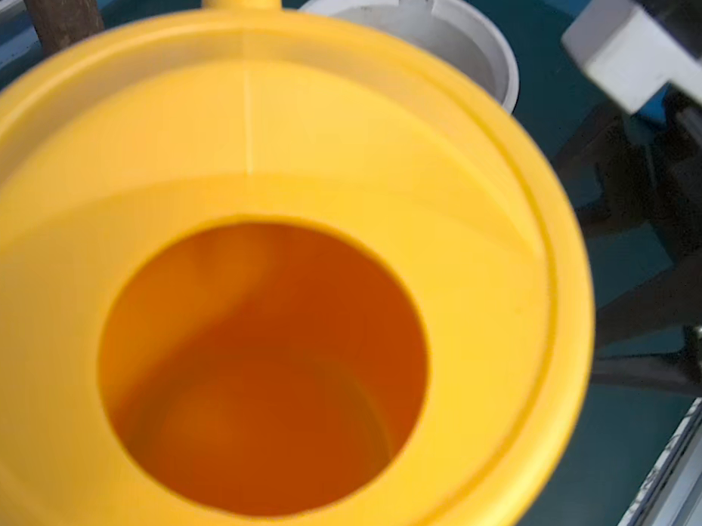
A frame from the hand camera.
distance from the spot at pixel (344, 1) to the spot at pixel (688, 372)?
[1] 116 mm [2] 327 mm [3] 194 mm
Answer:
[2]
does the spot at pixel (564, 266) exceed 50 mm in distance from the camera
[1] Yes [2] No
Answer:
[1]
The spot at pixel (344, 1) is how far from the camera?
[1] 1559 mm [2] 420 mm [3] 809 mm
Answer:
[2]
